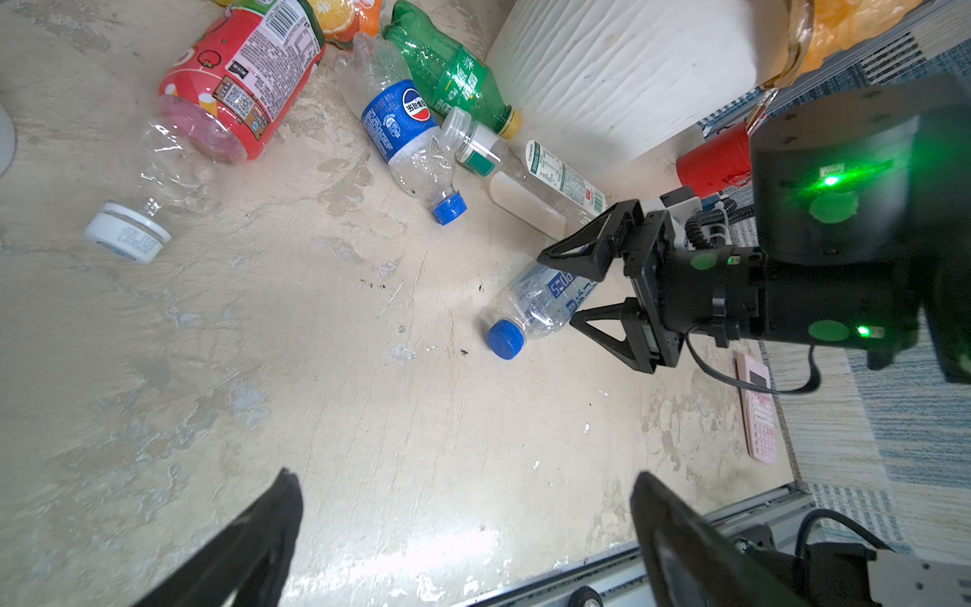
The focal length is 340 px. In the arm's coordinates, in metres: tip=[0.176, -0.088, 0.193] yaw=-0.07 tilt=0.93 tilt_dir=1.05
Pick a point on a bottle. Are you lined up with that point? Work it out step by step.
Bottle: pixel (382, 95)
Spot straight below the gripper: (331, 449)
Offset right in the picture ~ -0.002 m
Offset up in the picture ~ 0.252 m
Picture right, in the arm's axes = (cos(yaw), sin(yaw)) = (cos(-0.07), sin(-0.07)) = (0.998, -0.070)
Picture up, in the arm's axes = (-sin(yaw), cos(yaw)) = (0.070, 0.998)
Move = offset right * picture right + offset up * picture up = -0.002 * (0.998, -0.070) + 0.252 * (0.070, 0.998) = (0.016, 0.252) m
Target = tip + move = (0.176, -0.088) + (0.016, 0.252) = (0.192, 0.164) m
Length of the move = sqrt(0.016**2 + 0.252**2) = 0.253 m
Lined up (within 0.02 m)? 0.253 >= 0.02, so no
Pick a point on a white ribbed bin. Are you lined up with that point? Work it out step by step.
White ribbed bin: pixel (612, 72)
Spot straight below the gripper: (331, 449)
Offset right in the picture ~ 0.179 m
Offset up in the picture ~ 0.295 m
Picture right, in the arm's axes = (cos(yaw), sin(yaw)) = (cos(-0.07), sin(-0.07)) = (0.998, -0.070)
Picture up, in the arm's axes = (-sin(yaw), cos(yaw)) = (0.070, 0.998)
Move = offset right * picture right + offset up * picture up = 0.179 * (0.998, -0.070) + 0.295 * (0.070, 0.998) = (0.199, 0.282) m
Target = tip + move = (0.176, -0.088) + (0.199, 0.282) = (0.375, 0.194) m
Length of the move = sqrt(0.199**2 + 0.282**2) = 0.345 m
Lined up (within 0.02 m)? 0.345 >= 0.02, so no
